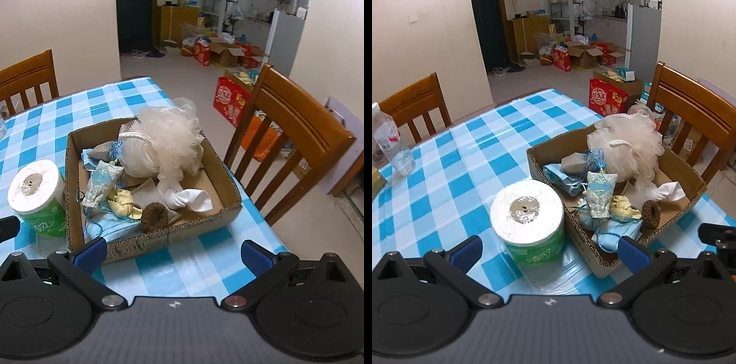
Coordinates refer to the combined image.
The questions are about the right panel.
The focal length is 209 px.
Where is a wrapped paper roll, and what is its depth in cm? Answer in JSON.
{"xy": [527, 218], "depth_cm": 26.5}
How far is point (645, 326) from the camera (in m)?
0.04
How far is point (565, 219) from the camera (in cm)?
31.2
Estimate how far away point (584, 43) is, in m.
2.98
